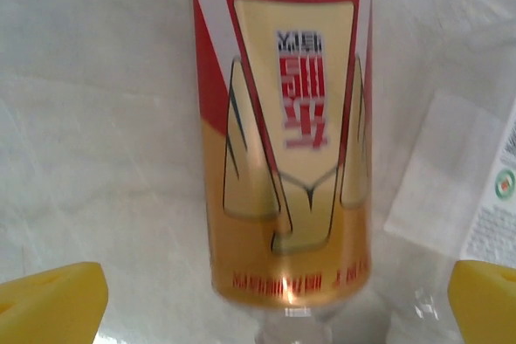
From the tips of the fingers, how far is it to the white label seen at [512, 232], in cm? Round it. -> The fingertips are 11cm from the white label seen at [512, 232].
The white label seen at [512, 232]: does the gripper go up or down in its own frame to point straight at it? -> For pointing at the white label seen at [512, 232], the required vertical shift in the end effector's frame is down.
